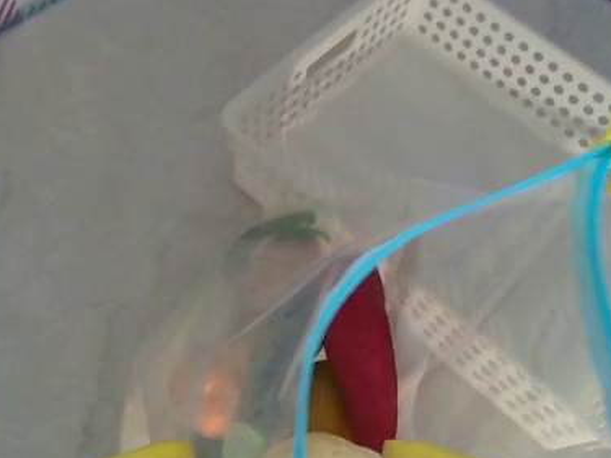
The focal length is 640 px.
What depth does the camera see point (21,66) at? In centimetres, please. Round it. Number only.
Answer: 54
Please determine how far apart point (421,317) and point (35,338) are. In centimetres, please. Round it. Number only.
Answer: 27
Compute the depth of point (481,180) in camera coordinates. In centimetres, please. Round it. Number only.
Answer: 55
